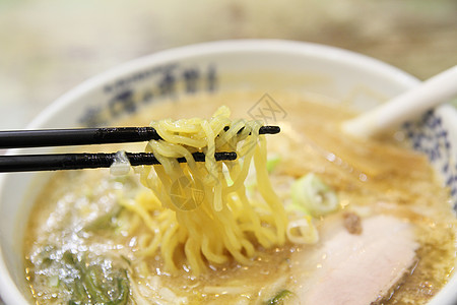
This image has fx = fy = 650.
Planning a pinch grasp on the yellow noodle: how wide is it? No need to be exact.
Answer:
Just about 6 cm.
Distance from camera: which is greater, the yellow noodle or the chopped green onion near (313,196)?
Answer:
The chopped green onion is further away.
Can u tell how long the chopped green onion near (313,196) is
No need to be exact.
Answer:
It's about 2 cm long.
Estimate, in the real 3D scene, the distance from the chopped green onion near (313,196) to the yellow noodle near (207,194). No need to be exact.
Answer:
Estimated: 6 cm.
